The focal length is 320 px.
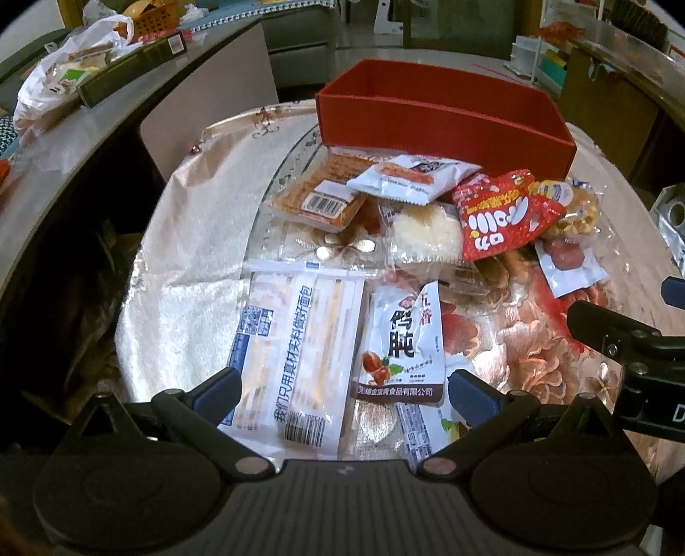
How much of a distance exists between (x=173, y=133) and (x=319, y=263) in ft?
0.881

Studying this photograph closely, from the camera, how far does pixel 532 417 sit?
0.076 meters

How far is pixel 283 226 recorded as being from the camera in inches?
11.06

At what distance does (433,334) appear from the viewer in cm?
21.8

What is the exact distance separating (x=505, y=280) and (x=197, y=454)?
24.9cm

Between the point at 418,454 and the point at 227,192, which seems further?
the point at 227,192

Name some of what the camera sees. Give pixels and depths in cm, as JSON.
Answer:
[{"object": "white chestnut pack", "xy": [402, 342], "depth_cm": 21.8}, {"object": "long white bread pack", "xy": [299, 350], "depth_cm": 20.2}, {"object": "empty red box", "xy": [441, 115], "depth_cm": 26.9}, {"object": "floral-covered table", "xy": [192, 239], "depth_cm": 28.0}, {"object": "red bag", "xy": [496, 213], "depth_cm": 20.4}]

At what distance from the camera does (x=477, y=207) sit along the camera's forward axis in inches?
8.54

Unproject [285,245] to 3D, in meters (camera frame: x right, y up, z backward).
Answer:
(-0.051, 0.044, -0.268)

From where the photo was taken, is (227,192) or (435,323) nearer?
(435,323)

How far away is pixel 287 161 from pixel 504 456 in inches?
13.88

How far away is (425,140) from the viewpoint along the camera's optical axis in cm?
29.8

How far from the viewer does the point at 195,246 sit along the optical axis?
27.6 centimetres

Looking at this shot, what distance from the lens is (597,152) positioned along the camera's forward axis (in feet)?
1.138

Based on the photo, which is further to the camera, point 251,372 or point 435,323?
point 435,323

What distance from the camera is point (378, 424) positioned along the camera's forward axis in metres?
0.193

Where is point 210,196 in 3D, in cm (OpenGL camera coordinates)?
(-14.5, 10.8, -31.0)

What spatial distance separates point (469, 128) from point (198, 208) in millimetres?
290
